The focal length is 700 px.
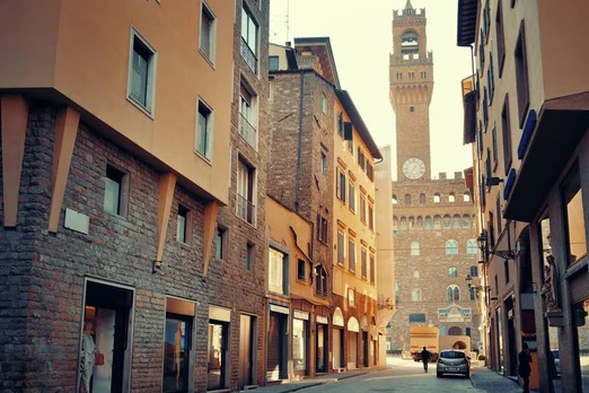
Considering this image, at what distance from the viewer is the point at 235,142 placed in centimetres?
2195

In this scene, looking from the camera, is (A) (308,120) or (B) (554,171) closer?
(B) (554,171)

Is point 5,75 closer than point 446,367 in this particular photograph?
Yes

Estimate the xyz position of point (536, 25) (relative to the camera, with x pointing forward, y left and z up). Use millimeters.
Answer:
(11904, -4150, 2931)

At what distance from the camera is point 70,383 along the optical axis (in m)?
12.5

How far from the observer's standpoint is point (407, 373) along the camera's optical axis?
123 feet

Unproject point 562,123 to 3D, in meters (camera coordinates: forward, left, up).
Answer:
(11.48, -4.43, 1.20)

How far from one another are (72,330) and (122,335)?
2255mm

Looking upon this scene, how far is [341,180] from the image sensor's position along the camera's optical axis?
38818mm

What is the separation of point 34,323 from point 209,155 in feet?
27.0

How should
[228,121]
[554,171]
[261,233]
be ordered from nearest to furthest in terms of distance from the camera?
[554,171], [228,121], [261,233]

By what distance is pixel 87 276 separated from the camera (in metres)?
13.1

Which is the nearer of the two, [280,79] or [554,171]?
[554,171]

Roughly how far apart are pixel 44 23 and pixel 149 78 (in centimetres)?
378

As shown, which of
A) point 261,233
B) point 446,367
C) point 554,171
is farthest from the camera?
point 446,367

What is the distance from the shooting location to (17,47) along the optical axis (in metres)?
11.8

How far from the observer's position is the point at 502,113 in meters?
20.3

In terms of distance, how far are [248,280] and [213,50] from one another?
25.5 ft

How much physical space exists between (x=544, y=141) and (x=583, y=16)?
2230mm

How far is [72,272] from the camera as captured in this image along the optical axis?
41.5 feet

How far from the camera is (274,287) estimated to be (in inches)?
1045

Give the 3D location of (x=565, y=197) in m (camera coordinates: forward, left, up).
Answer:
(13.70, -5.35, -0.01)

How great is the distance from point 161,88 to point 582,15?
8.98 m
